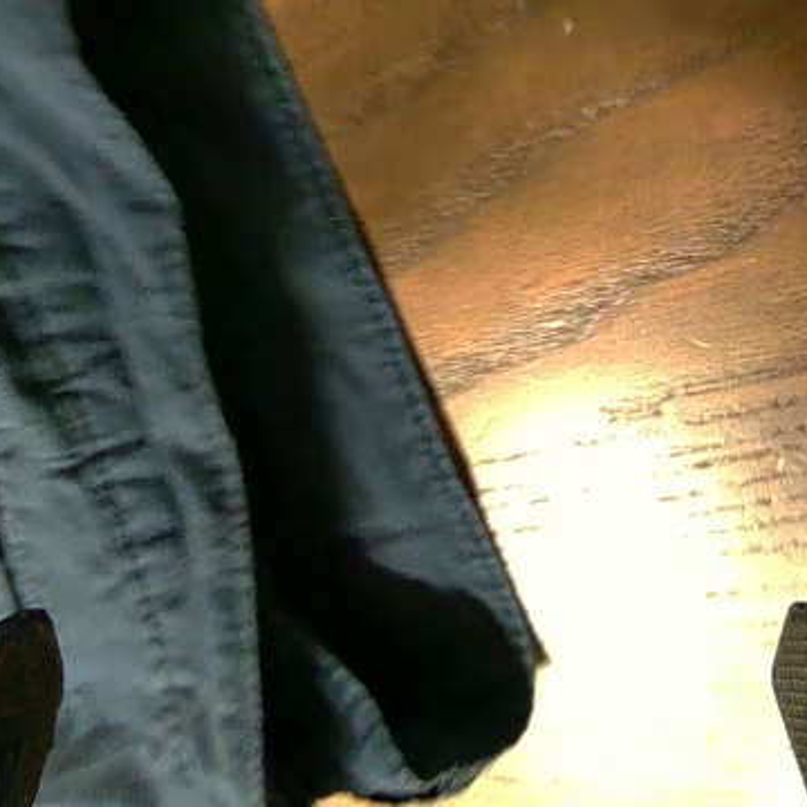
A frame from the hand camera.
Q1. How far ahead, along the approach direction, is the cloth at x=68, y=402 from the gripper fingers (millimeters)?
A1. 83

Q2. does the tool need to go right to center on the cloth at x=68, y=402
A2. no

